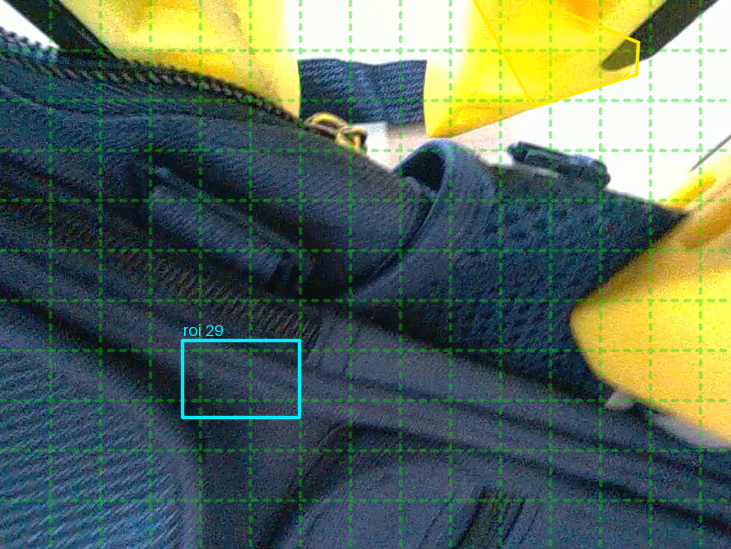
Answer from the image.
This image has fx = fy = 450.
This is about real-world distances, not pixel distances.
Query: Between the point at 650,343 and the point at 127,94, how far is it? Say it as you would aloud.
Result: eighty-eight millimetres
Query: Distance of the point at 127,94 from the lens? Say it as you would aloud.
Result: sixty-three millimetres
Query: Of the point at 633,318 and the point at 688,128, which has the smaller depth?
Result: the point at 633,318
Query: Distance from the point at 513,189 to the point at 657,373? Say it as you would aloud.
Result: thirty-nine millimetres
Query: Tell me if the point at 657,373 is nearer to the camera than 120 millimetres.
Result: yes
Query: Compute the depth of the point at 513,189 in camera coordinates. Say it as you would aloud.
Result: seventy-five millimetres
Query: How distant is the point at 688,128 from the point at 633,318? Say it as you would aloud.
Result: one hundred ninety-six millimetres
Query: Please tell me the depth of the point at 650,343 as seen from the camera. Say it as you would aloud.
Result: seventy-one millimetres
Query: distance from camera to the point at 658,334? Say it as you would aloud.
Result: sixty-nine millimetres
